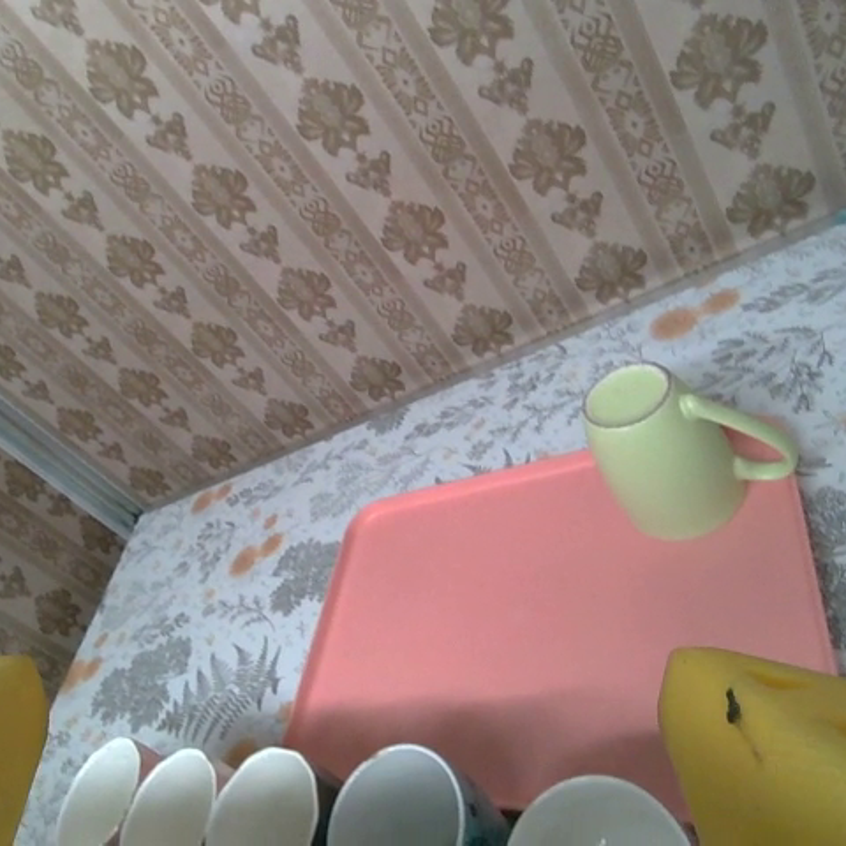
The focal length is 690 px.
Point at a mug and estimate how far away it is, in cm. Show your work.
Pixel: (674, 471)
Edges: (627, 366), (734, 510)
Size in the image = sqrt((734 - 627)^2 + (510 - 366)^2) = 179 px
Actual size: about 11.6 cm
Distance = focal length * actual size / size in the image = 690 * 11.6 / 179 = 44.7 cm
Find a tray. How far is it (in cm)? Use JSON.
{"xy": [501, 626], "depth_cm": 50.2}
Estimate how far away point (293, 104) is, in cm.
60.9
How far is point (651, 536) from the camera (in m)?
0.47
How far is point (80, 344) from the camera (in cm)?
86.2
